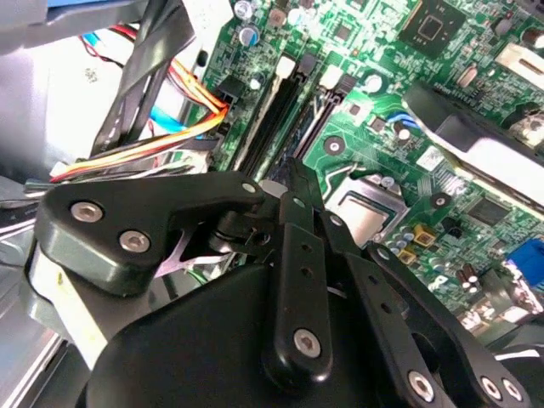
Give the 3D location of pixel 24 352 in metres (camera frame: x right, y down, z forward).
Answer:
(-0.115, 0.070, 0.155)

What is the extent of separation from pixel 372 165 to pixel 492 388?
132 millimetres

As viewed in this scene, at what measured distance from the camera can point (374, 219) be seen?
209 mm

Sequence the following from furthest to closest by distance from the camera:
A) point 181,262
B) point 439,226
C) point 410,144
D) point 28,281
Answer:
point 439,226
point 410,144
point 181,262
point 28,281

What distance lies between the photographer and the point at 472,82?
6.46 inches

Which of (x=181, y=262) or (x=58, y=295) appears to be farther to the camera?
(x=181, y=262)

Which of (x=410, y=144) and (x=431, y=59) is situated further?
(x=410, y=144)

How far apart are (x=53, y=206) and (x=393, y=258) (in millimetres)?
109

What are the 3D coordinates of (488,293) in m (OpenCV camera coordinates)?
(0.148, 0.063, 0.227)

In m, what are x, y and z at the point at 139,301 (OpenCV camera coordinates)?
(-0.030, 0.023, 0.076)

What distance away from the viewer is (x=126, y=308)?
0.072 meters

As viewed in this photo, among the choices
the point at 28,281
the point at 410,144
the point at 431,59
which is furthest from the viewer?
the point at 410,144

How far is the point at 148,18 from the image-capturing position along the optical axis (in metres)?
0.107

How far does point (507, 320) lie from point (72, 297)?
0.244 metres

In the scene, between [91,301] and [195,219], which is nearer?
[91,301]

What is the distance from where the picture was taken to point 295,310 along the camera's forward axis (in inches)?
2.81

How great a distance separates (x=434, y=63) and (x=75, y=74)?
0.199 m

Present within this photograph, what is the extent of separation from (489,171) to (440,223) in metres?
0.106

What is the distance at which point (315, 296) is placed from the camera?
0.258 feet

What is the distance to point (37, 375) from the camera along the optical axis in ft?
0.643

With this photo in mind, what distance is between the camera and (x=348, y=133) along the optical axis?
18.6 centimetres

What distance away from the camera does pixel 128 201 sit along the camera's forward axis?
0.085 m

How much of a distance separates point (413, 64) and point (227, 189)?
116 mm
